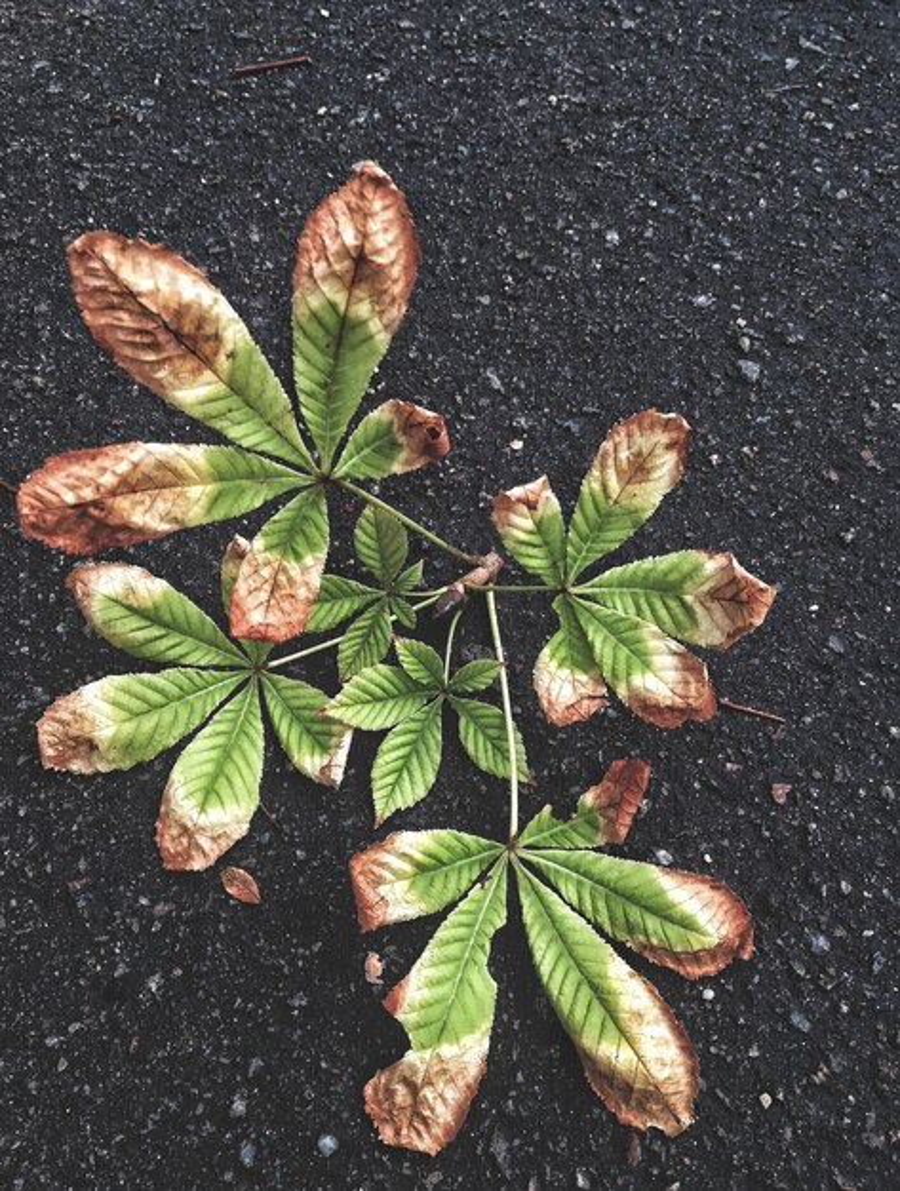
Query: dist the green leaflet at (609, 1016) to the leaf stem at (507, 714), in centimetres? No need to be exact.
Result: About 14 cm.
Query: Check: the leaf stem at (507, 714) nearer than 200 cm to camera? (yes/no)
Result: Yes.
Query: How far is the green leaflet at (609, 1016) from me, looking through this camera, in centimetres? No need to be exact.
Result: About 69 cm.
